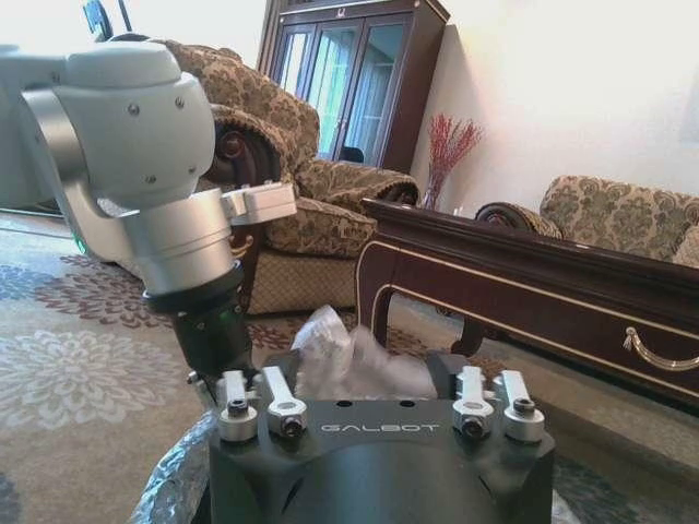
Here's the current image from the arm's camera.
From the camera, how far is the surface at (x=21, y=276)? Report lengths in meters. Roughly is fine. 1.4
Estimate the extra distance from the camera to the surface at (x=507, y=343) compared with the surface at (x=303, y=245). Report lengths in meters. Roughly is fine. 0.6
how far away is the surface at (x=295, y=237) from the surface at (x=684, y=352)
Report lengths in meters. Roughly is fine. 1.1
Find which of the surface at (x=295, y=237) and the surface at (x=582, y=114) lies farther from the camera. surface at (x=582, y=114)
In this picture, how far from the camera is the surface at (x=684, y=352)? Report lengths in meters. Roughly is fine. 0.7
Say the depth of the surface at (x=676, y=94). Report lengths in meters. Roughly is fine. 2.4
